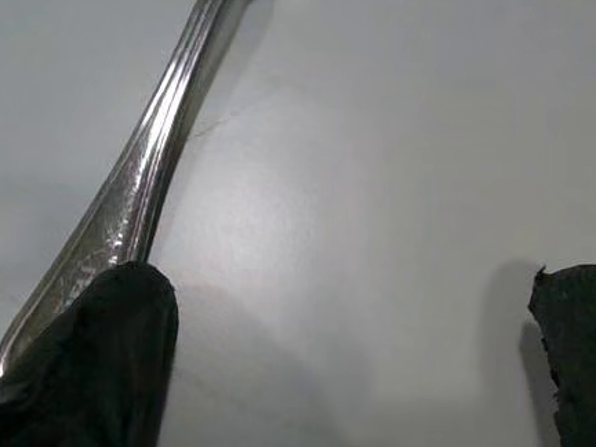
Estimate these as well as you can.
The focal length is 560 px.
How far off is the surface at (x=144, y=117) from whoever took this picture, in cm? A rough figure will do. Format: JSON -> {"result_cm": 12}
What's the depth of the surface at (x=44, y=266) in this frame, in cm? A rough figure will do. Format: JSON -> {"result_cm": 11}
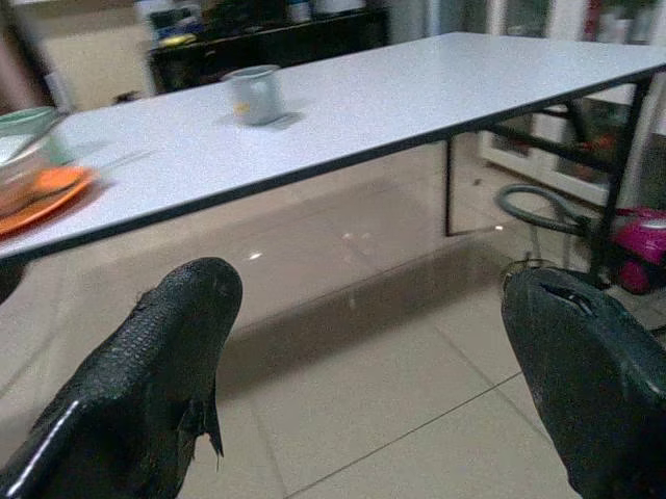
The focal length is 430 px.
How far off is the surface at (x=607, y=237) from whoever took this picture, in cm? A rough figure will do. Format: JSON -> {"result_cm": 103}
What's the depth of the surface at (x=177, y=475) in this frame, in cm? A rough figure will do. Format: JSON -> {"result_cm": 7}
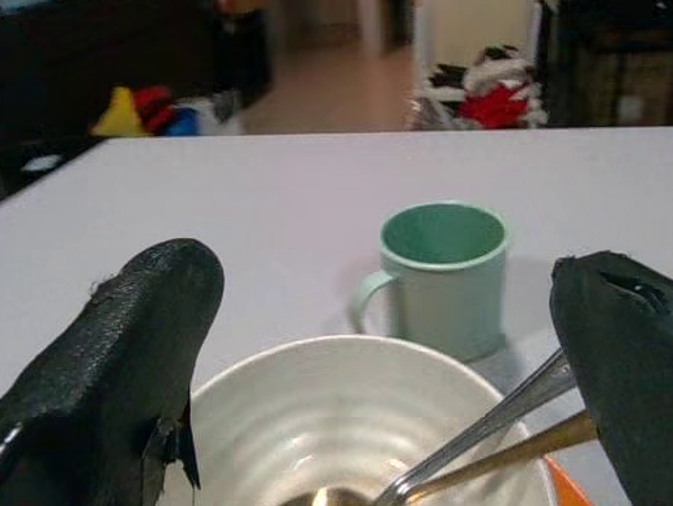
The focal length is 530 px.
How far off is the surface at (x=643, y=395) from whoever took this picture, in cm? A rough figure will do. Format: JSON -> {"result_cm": 7}
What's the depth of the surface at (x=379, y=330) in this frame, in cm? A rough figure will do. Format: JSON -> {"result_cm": 36}
